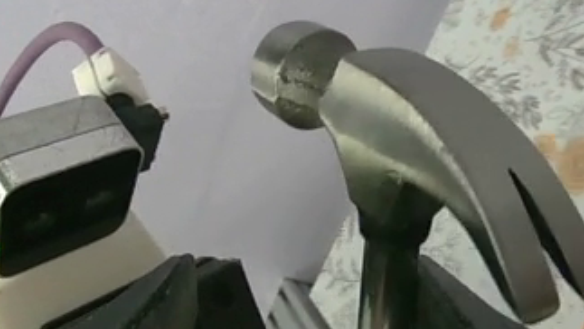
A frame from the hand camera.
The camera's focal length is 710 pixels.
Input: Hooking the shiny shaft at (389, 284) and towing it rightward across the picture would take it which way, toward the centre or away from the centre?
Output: away from the centre
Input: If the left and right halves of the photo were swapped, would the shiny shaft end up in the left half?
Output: yes
